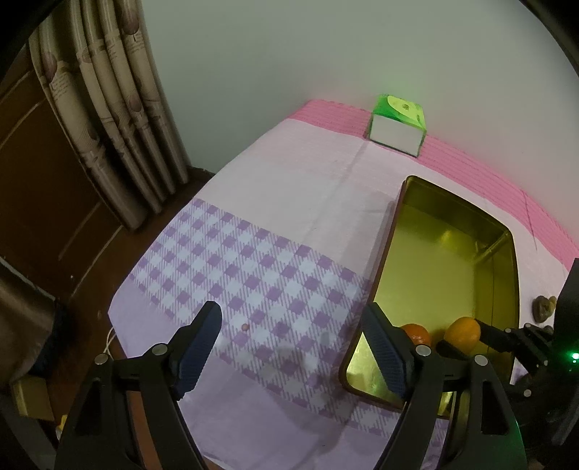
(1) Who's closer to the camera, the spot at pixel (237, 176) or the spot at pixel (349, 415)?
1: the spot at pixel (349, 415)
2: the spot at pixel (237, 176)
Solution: 1
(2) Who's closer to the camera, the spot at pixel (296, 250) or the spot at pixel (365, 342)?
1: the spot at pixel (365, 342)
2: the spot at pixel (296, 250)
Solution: 1
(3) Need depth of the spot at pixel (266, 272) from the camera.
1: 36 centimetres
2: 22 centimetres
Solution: 2
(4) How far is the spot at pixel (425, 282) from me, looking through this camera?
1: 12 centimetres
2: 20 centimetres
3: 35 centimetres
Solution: 2
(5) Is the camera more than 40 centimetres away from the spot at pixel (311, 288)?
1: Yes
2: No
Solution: 2
